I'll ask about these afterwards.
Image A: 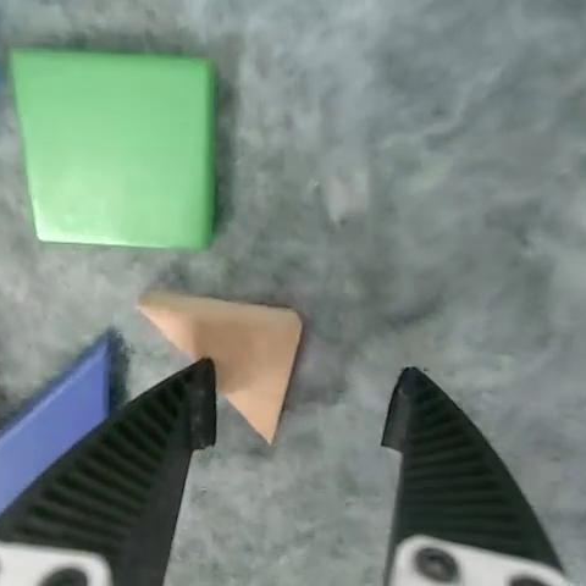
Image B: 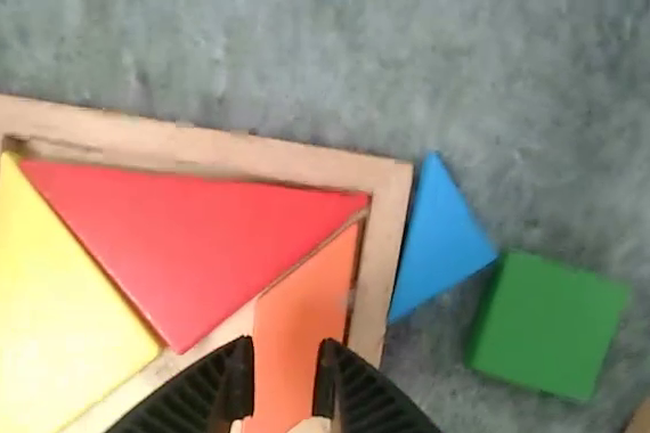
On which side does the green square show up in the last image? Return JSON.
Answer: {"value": "right"}
